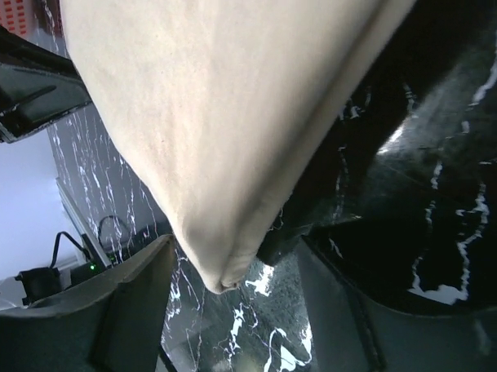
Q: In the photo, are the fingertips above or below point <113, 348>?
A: above
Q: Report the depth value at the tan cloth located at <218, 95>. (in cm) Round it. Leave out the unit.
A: 12
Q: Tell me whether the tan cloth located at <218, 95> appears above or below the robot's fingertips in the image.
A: above
